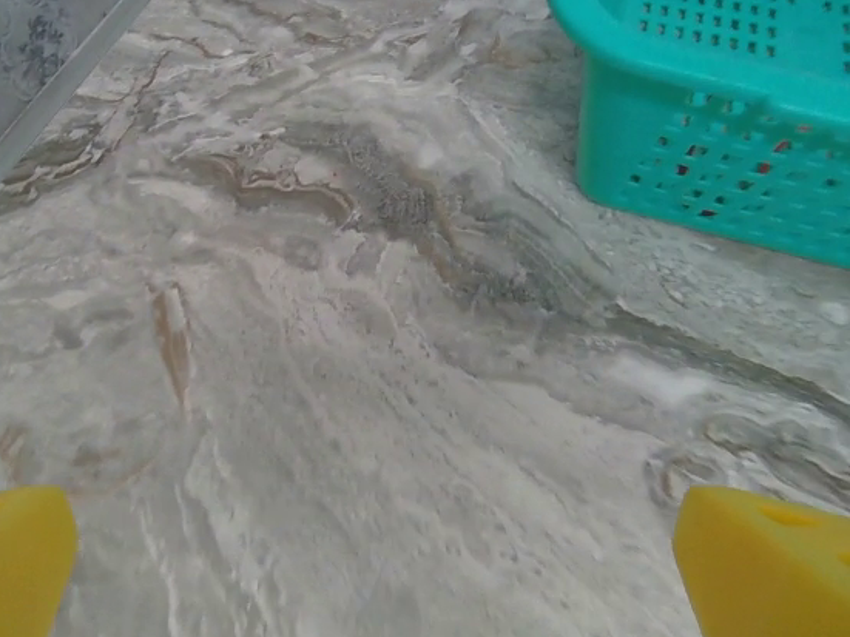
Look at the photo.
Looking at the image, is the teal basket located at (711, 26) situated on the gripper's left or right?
Right.

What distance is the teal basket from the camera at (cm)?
Approximately 31.2 centimetres.

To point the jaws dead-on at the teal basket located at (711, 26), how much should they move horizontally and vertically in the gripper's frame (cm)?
Right by 17.7 centimetres and up by 6.3 centimetres.

